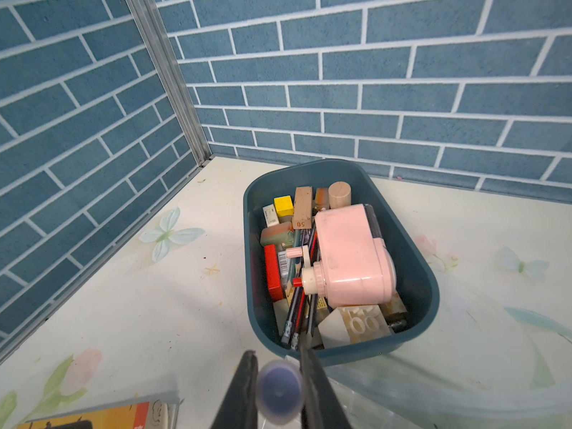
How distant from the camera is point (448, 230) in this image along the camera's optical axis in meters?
0.325

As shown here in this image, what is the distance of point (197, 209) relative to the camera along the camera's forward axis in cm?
42.9

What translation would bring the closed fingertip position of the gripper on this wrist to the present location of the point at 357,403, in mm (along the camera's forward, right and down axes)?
(115, 66, 100)

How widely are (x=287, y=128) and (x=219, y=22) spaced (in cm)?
19.3

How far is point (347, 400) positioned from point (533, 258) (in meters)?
0.259

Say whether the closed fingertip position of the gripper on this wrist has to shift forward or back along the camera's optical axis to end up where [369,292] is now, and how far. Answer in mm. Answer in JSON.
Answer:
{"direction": "forward", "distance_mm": 123}

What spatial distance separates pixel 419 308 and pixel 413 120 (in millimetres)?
265

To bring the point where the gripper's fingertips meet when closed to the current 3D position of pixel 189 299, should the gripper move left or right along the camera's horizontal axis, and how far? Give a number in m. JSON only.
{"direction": "left", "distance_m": 0.121}

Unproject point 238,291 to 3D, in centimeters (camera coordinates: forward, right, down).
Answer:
(30.0, -6.1, 9.2)

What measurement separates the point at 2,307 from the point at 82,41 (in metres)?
0.383

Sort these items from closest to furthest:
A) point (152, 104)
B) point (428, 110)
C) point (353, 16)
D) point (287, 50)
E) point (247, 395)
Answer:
1. point (247, 395)
2. point (353, 16)
3. point (428, 110)
4. point (287, 50)
5. point (152, 104)

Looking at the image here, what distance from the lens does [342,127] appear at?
1.374ft

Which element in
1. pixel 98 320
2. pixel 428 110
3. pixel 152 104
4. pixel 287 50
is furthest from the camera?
pixel 152 104

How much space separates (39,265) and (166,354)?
0.273m

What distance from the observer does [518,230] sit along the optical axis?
31.3 cm

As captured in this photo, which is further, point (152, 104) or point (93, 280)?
point (152, 104)

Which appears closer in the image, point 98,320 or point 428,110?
point 98,320

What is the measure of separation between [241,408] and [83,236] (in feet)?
1.562

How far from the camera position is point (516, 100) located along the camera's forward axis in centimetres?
31.0

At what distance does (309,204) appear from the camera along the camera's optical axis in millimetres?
333

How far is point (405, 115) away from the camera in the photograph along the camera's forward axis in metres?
0.369

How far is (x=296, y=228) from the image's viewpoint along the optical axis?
1.038ft

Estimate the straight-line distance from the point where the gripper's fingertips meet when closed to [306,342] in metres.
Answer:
0.143

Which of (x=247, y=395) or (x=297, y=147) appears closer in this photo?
(x=247, y=395)

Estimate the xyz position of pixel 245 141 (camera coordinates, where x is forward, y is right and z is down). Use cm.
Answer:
(53.0, -9.1, -14.8)

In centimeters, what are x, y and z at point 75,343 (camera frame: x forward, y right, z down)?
(28.1, -26.3, 14.9)

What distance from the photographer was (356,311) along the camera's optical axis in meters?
0.221
